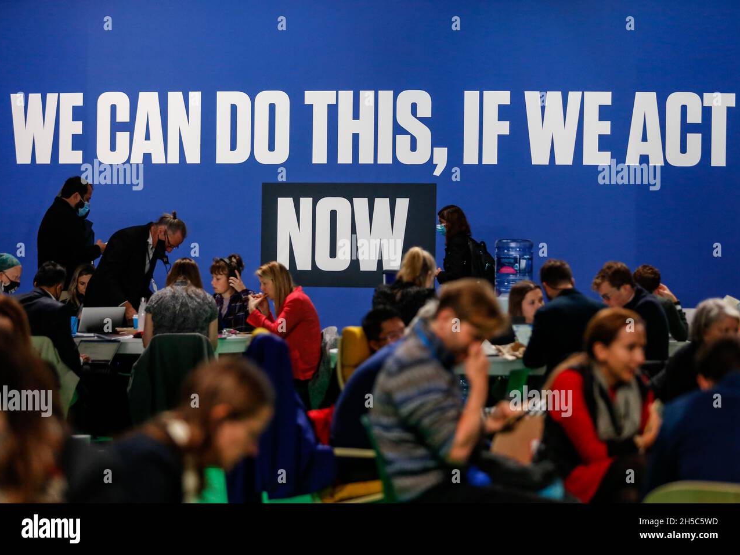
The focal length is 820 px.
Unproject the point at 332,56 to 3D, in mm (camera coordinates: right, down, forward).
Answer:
(-329, -1924, 7125)

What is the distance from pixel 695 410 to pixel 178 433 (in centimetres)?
162

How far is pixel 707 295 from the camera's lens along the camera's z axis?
276 inches

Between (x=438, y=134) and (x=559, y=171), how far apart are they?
1.09 metres

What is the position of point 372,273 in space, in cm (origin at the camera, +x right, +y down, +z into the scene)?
(3, -4, 721)

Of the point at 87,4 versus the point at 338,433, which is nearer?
the point at 338,433

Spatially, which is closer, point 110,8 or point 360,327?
point 360,327

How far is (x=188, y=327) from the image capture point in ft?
15.1

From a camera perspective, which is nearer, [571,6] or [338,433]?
[338,433]

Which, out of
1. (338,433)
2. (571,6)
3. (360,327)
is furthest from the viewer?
(571,6)

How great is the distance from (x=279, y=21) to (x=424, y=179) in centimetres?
188

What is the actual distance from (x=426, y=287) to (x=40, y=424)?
3.11 metres

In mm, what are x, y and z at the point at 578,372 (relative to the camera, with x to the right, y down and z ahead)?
(739, 339, 2901)

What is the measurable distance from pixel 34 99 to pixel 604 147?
5.04 meters

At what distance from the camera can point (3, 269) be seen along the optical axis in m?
5.54

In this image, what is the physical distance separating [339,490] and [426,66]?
461cm

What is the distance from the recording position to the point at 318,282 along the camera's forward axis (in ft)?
23.8

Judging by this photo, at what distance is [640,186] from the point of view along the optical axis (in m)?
6.99

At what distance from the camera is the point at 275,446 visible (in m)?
3.30

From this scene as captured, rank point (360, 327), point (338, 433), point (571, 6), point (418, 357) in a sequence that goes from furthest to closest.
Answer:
point (571, 6) → point (360, 327) → point (338, 433) → point (418, 357)

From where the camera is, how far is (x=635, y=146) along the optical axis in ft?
22.9

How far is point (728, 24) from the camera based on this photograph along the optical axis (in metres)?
6.92

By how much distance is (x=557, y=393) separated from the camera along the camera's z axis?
2865 millimetres
